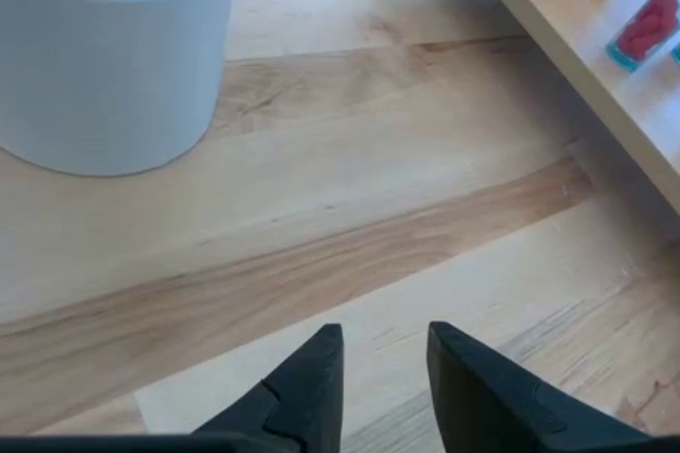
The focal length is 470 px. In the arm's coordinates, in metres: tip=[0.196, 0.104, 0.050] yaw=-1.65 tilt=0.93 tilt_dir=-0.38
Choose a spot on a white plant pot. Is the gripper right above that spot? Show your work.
White plant pot: at (86, 74)
Spot straight below the gripper: (308, 402)
Gap right in the picture: about -0.084 m
Gap up in the picture: about 0.072 m
Picture right, in the arm's axes = (cos(yaw), sin(yaw)) = (cos(-1.65), sin(-1.65)) = (-0.079, -0.997)
Picture up, in the arm's axes = (-sin(yaw), cos(yaw)) = (0.997, -0.079)
Move = gap right * picture right + gap up * picture up = -0.084 * (-0.079, -0.997) + 0.072 * (0.997, -0.079) = (0.078, 0.078) m
Goal = tip + move = (0.196, 0.104) + (0.078, 0.078) = (0.274, 0.182) m
Distance to move = sqrt(0.078^2 + 0.078^2) = 0.110 m
Lined up (within 0.02 m)? 0.110 >= 0.02, so no
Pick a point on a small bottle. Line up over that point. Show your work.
Small bottle: at (630, 38)
Spot straight below the gripper: (308, 402)
Gap right in the picture: about 0.152 m
Gap up in the picture: about 0.192 m
Picture right, in the arm's axes = (cos(yaw), sin(yaw)) = (cos(-1.65), sin(-1.65)) = (-0.079, -0.997)
Picture up, in the arm's axes = (-sin(yaw), cos(yaw)) = (0.997, -0.079)
Move = gap right * picture right + gap up * picture up = 0.152 * (-0.079, -0.997) + 0.192 * (0.997, -0.079) = (0.179, -0.167) m
Goal = tip + move = (0.196, 0.104) + (0.179, -0.167) = (0.375, -0.063) m
Distance to move = sqrt(0.179^2 + (-0.167)^2) = 0.245 m
Lined up before moving (within 0.02 m)? 0.245 >= 0.02, so no
